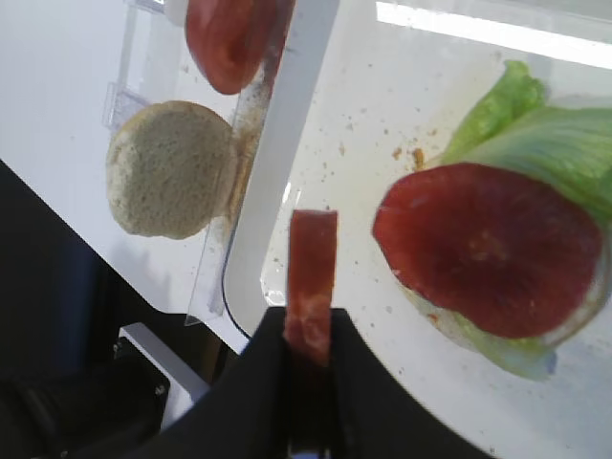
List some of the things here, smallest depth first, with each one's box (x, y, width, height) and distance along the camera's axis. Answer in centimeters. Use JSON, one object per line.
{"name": "red tomato slice", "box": [284, 210, 54, 156], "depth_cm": 9.5}
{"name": "red tomato slice", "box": [373, 164, 229, 175], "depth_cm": 17.5}
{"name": "green lettuce leaf", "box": [442, 61, 103, 103], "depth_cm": 18.5}
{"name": "green lettuce leaf", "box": [455, 314, 102, 67], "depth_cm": 19.0}
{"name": "white tray", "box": [224, 0, 388, 459], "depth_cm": 23.3}
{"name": "red tomato slice", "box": [186, 0, 91, 95], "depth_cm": 24.5}
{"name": "bread bun", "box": [106, 101, 130, 138], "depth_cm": 27.0}
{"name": "clear plastic container", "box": [103, 0, 191, 323], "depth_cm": 35.7}

